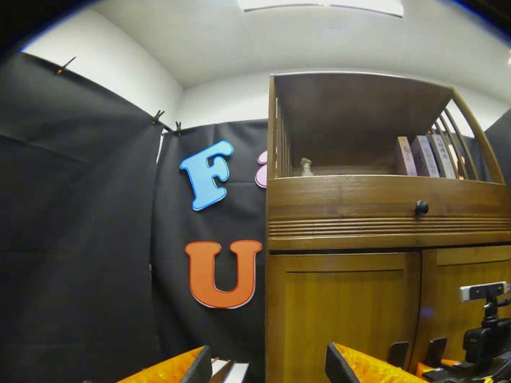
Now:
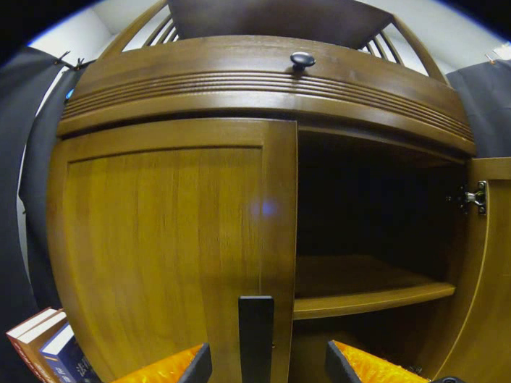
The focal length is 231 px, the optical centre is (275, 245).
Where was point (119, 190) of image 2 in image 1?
[332, 291]
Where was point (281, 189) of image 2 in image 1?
[415, 289]
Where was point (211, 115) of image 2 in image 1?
[380, 249]
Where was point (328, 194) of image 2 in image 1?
hidden
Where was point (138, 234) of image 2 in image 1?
[342, 315]
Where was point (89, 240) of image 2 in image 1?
[308, 318]
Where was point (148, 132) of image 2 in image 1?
[349, 259]
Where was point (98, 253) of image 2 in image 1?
[313, 325]
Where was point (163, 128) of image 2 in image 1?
[358, 258]
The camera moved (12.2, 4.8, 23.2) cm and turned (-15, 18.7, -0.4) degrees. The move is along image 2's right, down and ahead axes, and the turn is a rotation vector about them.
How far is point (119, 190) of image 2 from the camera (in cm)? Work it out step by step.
Match in image 1: (332, 291)
Lens distortion: too large to triangulate
Estimated depth ≈ 18.6 cm
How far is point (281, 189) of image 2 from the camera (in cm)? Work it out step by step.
Match in image 1: (415, 289)
Lens distortion: too large to triangulate
Estimated depth ≈ 21.6 cm
